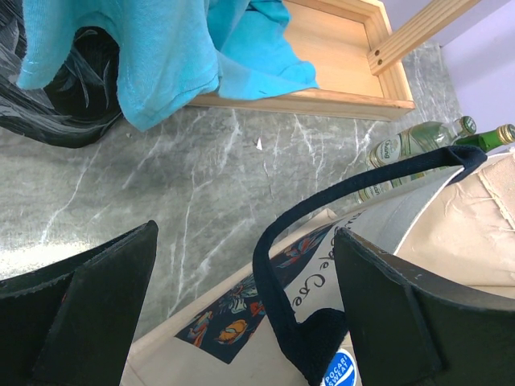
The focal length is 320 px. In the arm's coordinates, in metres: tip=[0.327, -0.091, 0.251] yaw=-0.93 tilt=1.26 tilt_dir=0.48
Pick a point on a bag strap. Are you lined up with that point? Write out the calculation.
Bag strap: at (310, 342)
Spot straight below the gripper: (152, 273)
Offset right in the picture: about 0.032 m
Offset up in the picture: about -0.048 m
Picture right, in the arm's axes = (cos(yaw), sin(yaw)) = (cos(-0.93), sin(-0.93)) = (0.598, -0.802)
Picture up, in the arm's axes = (-sin(yaw), cos(yaw)) = (0.802, 0.598)
Move = offset right * picture right + offset up * picture up = 0.032 * (0.598, -0.802) + (-0.048) * (0.802, 0.598) = (-0.019, -0.054) m
New position = tip + move = (0.327, -0.091) + (-0.019, -0.054) = (0.308, -0.145) m
Length of the move = sqrt((-0.019)^2 + (-0.054)^2) = 0.057 m
Lined up (within 0.02 m)? 0.057 >= 0.02, so no
